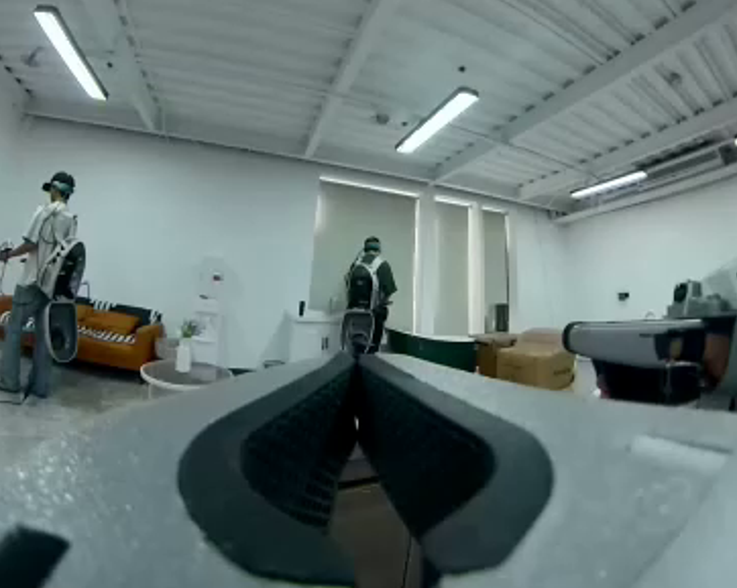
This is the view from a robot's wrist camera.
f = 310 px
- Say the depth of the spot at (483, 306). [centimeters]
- 498.6 centimeters
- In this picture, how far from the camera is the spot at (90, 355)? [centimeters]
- 240.4 centimeters
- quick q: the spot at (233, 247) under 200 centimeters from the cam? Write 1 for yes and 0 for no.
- 0
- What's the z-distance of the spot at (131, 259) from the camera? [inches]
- 119.5 inches
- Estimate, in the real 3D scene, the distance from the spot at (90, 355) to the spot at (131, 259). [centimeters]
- 120.0 centimeters
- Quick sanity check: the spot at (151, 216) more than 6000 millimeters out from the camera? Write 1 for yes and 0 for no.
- 0
